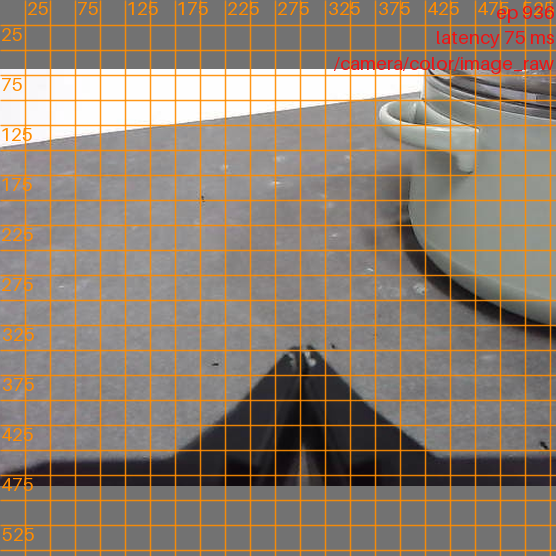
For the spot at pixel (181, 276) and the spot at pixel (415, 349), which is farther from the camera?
That's the spot at pixel (181, 276).
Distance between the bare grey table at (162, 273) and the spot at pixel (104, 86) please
It's about 0.426 m.
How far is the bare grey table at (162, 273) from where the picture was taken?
0.400 m.
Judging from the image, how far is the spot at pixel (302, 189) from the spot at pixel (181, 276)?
~0.180 m
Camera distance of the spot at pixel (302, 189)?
Estimated at 0.514 m.
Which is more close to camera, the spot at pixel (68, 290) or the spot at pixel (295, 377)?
the spot at pixel (295, 377)
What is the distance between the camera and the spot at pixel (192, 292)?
That's 0.375 m.
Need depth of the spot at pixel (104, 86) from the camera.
I'd estimate 0.701 m.
